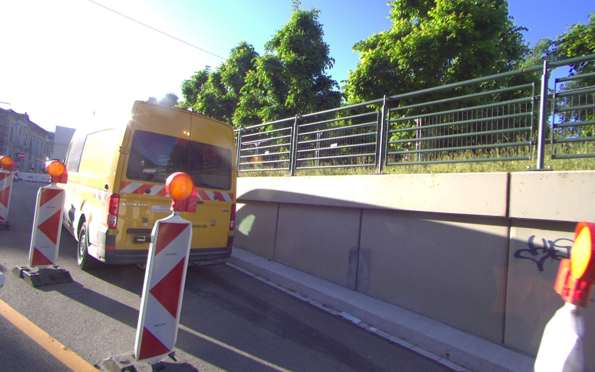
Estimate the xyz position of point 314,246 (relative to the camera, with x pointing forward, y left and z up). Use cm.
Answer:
(559, -30, -104)

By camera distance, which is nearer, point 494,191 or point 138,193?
point 494,191

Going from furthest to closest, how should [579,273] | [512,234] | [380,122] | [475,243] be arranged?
[380,122]
[475,243]
[512,234]
[579,273]

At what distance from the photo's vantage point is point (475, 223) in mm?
3809

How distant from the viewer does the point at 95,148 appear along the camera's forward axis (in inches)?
199

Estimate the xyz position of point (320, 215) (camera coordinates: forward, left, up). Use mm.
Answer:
(5564, -401, -493)

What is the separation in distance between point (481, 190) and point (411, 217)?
975 millimetres

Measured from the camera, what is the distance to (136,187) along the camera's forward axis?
420cm

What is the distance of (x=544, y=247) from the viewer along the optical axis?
3.32 metres

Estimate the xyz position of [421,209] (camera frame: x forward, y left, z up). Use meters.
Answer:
(4.19, -1.66, -0.31)

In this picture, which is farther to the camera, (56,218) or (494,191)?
(56,218)

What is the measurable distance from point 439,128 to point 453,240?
1472 mm

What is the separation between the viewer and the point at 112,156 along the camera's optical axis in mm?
4265

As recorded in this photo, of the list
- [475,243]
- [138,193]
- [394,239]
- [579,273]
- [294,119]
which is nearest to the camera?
[579,273]

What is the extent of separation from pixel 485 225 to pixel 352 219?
1925mm

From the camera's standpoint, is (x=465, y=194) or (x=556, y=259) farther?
(x=465, y=194)

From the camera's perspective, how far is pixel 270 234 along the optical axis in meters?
6.48

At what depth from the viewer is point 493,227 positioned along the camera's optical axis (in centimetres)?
366

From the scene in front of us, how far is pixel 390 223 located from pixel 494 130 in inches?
68.5

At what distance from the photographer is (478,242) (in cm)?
376

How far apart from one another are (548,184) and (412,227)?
1591 millimetres

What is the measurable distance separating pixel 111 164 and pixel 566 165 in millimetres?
5935

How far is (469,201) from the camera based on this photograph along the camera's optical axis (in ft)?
12.4
